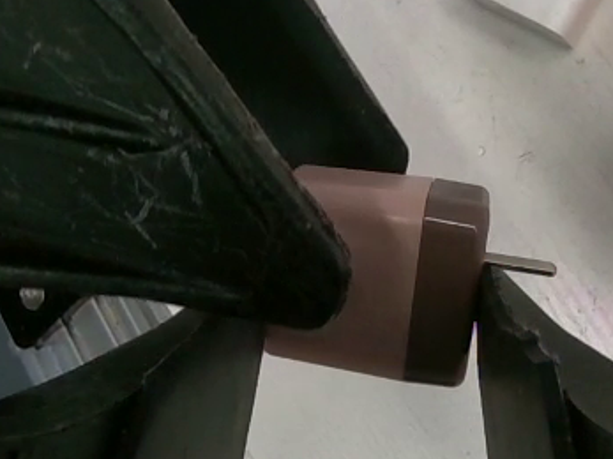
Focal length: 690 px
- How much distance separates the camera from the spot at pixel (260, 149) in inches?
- 3.9 in
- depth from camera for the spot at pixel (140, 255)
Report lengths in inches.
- 4.2 in
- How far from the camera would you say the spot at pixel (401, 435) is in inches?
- 12.6 in
